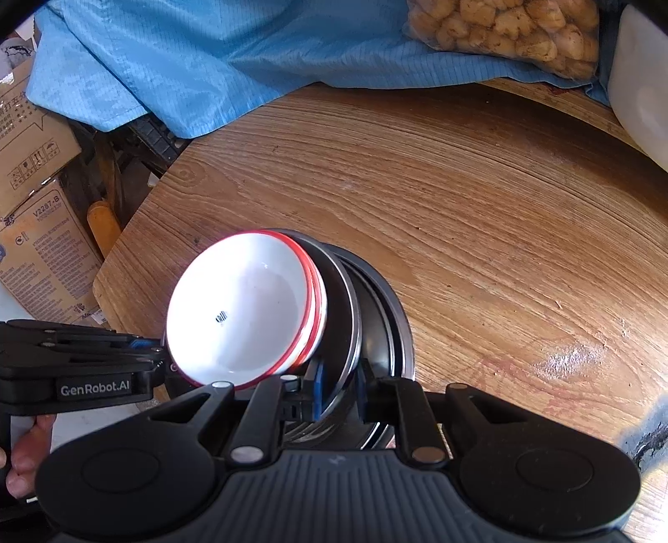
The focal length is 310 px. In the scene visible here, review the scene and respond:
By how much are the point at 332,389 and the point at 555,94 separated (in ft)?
0.813

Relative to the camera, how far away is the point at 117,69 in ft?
0.731

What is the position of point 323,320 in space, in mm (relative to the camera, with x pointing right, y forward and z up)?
(-6, 138, -13)

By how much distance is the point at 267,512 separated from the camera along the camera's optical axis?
40mm

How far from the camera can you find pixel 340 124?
0.947ft

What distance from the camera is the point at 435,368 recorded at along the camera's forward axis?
182mm

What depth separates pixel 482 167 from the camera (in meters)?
0.222

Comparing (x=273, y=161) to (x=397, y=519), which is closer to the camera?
(x=397, y=519)

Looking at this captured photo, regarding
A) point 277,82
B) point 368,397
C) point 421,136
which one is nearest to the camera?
point 368,397

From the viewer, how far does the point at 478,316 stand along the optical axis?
0.606 ft

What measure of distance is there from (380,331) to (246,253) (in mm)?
79

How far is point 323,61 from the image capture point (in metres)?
0.249

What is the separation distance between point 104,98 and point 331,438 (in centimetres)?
41.8

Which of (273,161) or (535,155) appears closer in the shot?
(535,155)

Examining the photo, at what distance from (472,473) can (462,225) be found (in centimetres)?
19.3

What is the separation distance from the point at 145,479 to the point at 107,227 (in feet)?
1.565

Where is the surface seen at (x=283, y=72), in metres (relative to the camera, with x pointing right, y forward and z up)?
(-0.066, 0.309, 0.267)

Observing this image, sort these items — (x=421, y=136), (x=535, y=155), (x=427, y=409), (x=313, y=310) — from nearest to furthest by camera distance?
(x=427, y=409) < (x=313, y=310) < (x=535, y=155) < (x=421, y=136)

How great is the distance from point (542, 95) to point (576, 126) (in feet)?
0.313

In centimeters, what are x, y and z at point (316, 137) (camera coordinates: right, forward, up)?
(-2.2, 29.1, 15.7)

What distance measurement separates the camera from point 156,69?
0.256m

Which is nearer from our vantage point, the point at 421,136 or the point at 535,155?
the point at 535,155

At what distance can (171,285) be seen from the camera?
10.94 inches
